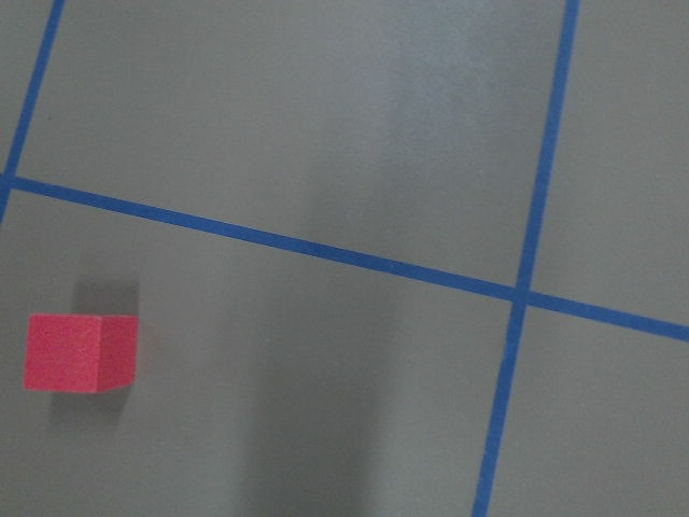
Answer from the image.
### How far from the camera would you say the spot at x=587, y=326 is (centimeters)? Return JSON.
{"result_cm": 35.1}

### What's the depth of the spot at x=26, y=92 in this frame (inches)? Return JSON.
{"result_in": 15.8}

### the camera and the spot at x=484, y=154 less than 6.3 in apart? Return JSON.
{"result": false}

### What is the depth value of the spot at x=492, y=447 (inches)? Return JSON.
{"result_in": 13.7}

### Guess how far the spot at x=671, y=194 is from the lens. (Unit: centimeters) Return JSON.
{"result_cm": 35.4}

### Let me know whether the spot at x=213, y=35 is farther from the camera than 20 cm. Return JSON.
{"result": true}

